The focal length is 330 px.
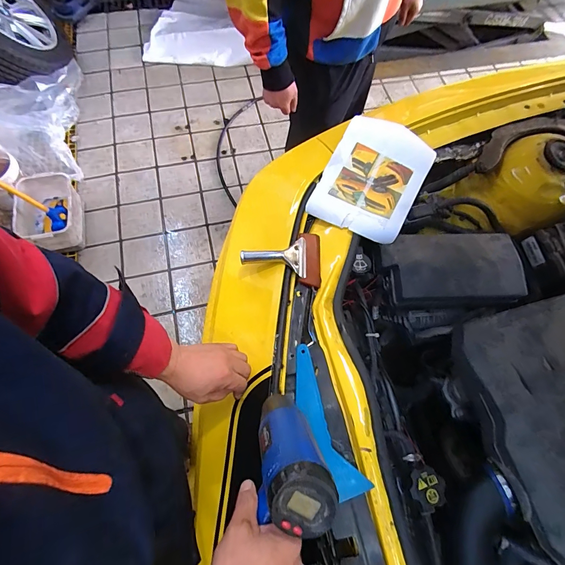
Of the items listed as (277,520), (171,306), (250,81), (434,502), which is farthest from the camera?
(250,81)

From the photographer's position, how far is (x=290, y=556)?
329mm

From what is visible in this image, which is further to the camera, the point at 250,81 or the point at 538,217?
the point at 250,81

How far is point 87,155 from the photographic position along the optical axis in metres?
1.947

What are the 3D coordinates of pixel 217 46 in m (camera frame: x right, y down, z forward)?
(-0.419, -1.528, 2.152)

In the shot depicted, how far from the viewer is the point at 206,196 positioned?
182.1 cm

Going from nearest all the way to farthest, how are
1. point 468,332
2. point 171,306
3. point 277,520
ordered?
point 277,520
point 468,332
point 171,306

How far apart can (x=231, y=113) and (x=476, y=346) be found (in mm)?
1994

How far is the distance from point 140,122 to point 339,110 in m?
1.546

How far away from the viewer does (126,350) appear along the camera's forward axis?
0.440 metres

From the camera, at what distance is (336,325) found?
653 mm

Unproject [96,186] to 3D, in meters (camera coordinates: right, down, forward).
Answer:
(-1.036, -0.537, 1.854)

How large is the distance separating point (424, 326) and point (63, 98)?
2.488 meters

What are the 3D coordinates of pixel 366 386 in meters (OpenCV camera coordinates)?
(0.152, 0.189, 0.603)

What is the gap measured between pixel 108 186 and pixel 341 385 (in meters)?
1.814

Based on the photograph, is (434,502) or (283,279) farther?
(283,279)

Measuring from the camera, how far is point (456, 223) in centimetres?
84.1

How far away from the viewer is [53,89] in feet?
6.670

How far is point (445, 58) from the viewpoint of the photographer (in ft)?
7.453

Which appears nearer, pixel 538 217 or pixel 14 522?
pixel 14 522

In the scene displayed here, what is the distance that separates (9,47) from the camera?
1.816 metres

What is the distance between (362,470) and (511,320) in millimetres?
405

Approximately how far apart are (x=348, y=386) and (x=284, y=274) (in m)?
0.252
